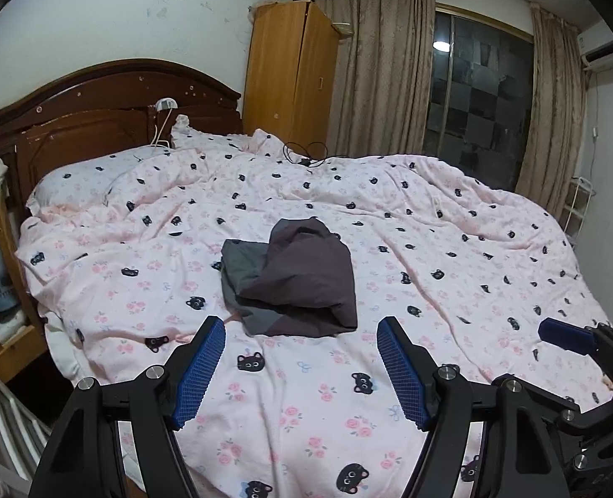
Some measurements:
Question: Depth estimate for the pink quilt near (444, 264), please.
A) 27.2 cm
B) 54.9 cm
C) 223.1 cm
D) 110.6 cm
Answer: B)

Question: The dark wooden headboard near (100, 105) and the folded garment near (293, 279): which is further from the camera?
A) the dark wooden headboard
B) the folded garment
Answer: A)

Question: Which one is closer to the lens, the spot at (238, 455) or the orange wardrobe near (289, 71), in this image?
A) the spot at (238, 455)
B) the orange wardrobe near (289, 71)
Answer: A)

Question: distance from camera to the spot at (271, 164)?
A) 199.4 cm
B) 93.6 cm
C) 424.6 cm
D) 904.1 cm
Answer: B)

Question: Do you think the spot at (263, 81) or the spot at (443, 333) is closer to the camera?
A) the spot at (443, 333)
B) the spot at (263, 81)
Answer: A)

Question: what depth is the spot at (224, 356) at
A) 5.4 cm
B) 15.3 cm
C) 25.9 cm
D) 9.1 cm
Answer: C)

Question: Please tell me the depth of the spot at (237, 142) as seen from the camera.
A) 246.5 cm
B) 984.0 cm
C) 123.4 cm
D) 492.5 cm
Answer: C)

